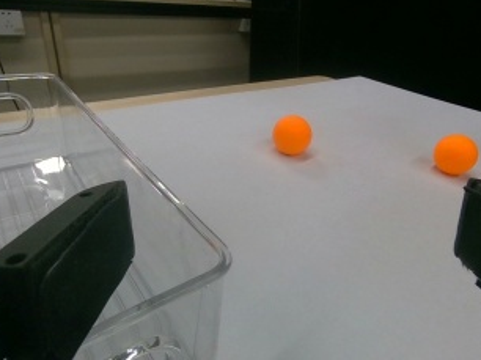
Edge to edge, the orange ball at column 293, row 132 spans 3.9 centimeters.
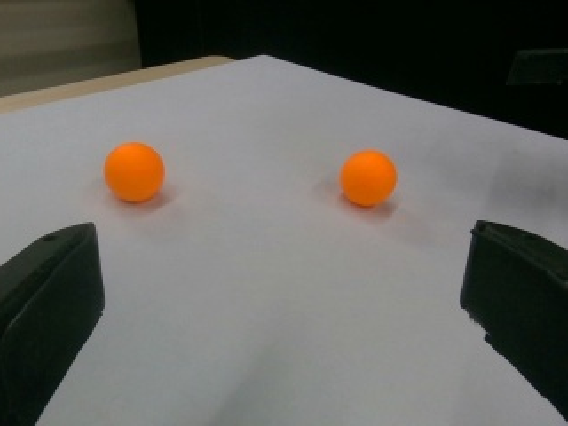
Edge to edge, the orange ping-pong ball at column 134, row 167 spans 3.7 centimeters.
